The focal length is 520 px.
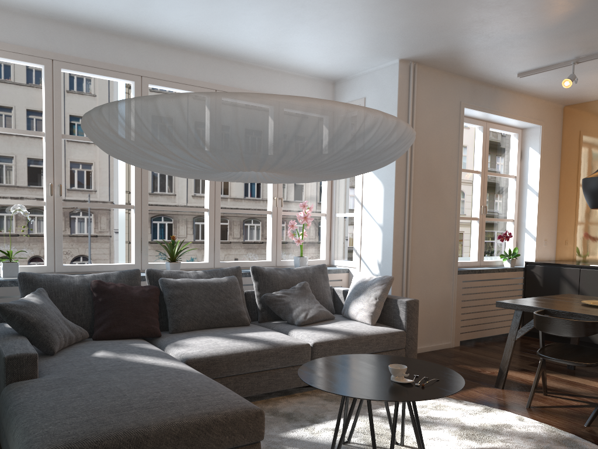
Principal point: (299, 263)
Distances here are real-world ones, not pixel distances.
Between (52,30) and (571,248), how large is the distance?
5.96 meters

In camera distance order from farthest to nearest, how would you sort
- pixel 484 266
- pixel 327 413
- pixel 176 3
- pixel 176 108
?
pixel 484 266, pixel 176 3, pixel 327 413, pixel 176 108

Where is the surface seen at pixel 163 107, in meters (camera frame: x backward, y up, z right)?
(-1.71, 0.51, -0.45)

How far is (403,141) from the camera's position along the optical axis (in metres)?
2.10

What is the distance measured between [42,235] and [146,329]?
55973 millimetres

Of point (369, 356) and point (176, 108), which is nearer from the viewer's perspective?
point (176, 108)

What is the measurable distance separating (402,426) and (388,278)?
5.60 feet

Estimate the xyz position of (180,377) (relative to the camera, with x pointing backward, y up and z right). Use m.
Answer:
(-2.64, -0.59, -0.61)

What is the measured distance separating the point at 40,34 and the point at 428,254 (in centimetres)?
386

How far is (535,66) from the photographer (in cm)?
488

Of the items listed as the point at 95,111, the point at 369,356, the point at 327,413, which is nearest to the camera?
the point at 95,111

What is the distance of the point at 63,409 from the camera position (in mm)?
2163

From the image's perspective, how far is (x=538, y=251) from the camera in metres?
6.26

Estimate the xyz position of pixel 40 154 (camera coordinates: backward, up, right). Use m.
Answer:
(-53.08, 11.22, -26.56)

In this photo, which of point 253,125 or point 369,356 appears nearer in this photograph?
point 253,125

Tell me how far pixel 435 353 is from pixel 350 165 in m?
3.50

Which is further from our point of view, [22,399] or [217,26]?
[217,26]

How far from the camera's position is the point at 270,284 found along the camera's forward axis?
445 centimetres

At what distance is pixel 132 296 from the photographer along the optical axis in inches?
144

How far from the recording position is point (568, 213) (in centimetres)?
635

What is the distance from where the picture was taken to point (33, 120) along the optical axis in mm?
52690

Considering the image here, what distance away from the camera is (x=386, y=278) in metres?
4.36

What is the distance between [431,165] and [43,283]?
11.8 ft
